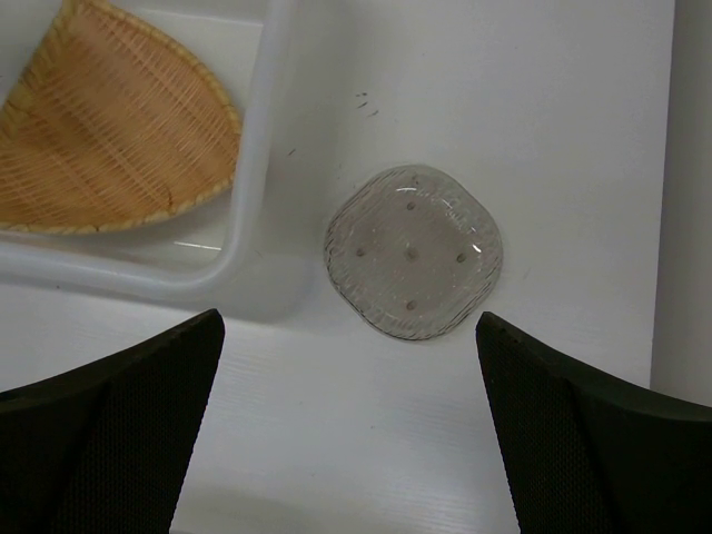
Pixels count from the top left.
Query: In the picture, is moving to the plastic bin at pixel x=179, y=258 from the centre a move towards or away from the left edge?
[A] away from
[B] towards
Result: [B] towards
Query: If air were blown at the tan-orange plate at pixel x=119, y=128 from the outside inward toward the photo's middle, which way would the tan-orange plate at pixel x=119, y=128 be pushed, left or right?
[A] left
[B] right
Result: [B] right
